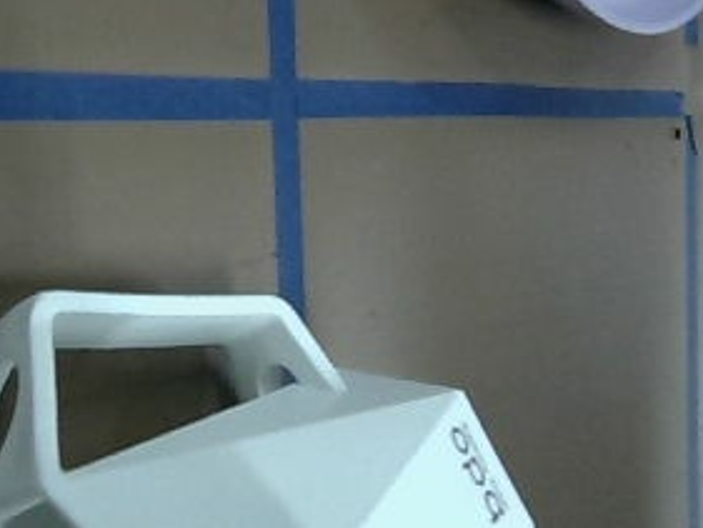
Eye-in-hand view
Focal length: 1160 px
### Which sits closer to the camera, the spot at <351, 158> or the spot at <178, 359>, in this frame? Use a full sentence.
Measured from the camera, the closer of the spot at <351, 158> and the spot at <178, 359> is the spot at <178, 359>.

### What's the distance from my viewpoint to the spot at <426, 243>? Use a full sentence.
The picture puts the spot at <426, 243> at a depth of 33.0 centimetres.

### Taking depth into account, what's the distance between the spot at <679, 188> and the spot at <178, 359>? Use a full sentence.
From the spot at <679, 188> to the spot at <178, 359> it is 27.0 centimetres.

### How far is the spot at <6, 173> from the spot at <178, 228>? Use a full sentence.
The spot at <6, 173> and the spot at <178, 228> sit about 4.7 centimetres from each other.

